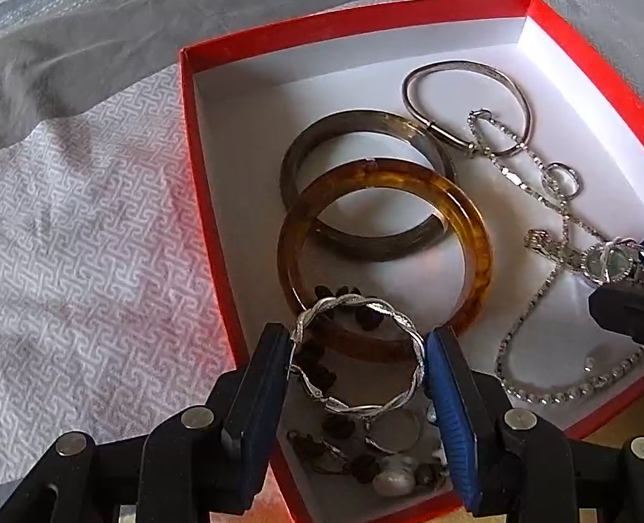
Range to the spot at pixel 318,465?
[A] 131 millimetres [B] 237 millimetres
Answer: A
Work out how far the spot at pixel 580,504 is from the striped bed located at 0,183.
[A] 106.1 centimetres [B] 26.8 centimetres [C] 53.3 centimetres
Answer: B
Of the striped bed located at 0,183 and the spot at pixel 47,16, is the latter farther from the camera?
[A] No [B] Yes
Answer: B
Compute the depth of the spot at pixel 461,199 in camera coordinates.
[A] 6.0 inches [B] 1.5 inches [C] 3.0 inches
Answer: A
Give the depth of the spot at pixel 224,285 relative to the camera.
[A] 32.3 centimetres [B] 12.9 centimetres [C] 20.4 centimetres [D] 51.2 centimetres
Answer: B
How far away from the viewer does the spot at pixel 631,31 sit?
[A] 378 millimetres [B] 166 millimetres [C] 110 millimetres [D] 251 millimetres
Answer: D
